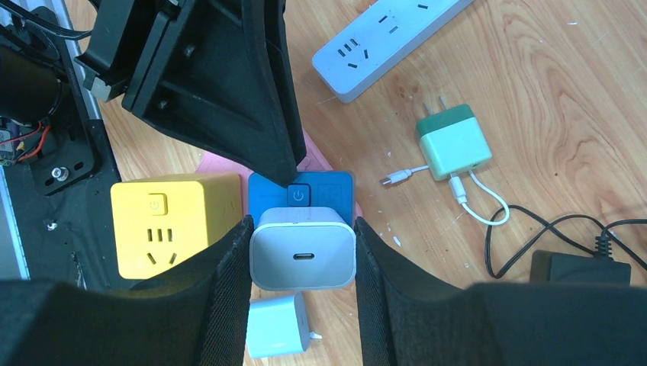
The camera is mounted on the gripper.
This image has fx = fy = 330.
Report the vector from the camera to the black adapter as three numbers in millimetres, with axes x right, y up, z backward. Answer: (152, -56, -210)
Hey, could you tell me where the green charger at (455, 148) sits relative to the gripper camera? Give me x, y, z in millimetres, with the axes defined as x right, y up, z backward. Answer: (95, 23, -232)
